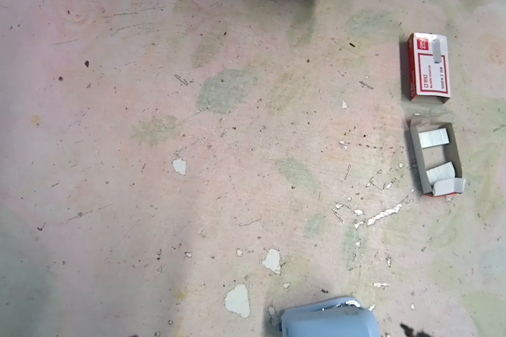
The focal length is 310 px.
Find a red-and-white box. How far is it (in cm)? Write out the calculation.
Pixel: (428, 47)
Edges: (427, 33), (430, 95)
Apparent span = sqrt((430 - 427)^2 + (95 - 33)^2) = 62 px
True span: about 5.1 cm
Depth = focal length * true span / apparent span = 310 * 5.1 / 62 = 25.5 cm
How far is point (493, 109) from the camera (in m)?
0.274
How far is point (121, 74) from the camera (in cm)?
23.8
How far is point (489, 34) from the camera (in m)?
0.286
